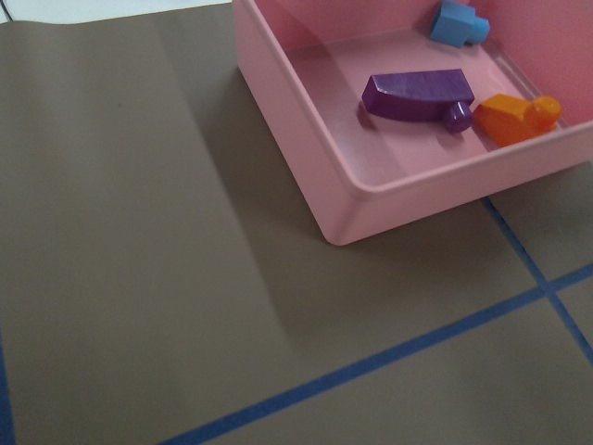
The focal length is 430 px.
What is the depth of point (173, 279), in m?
0.32
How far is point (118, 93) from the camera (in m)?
0.39
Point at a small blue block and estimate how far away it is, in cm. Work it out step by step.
Position in the image: (458, 27)
Endpoints: (434, 17), (486, 35)
Size in pixels = √((486 − 434)² + (35 − 17)²) = 55 px
Real size ≈ 6.1 cm
Depth = focal length × real size / size in pixels = 430 × 6.1 / 55 = 47.7 cm
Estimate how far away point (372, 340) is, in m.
0.32
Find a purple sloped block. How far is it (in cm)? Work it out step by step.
Position in the image: (422, 96)
Endpoints: (362, 101), (473, 101)
Size in pixels = 473 − 362 = 111 px
Real size ≈ 10.2 cm
Depth = focal length × real size / size in pixels = 430 × 10.2 / 111 = 39.5 cm
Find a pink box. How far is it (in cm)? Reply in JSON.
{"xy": [372, 173], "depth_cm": 38.6}
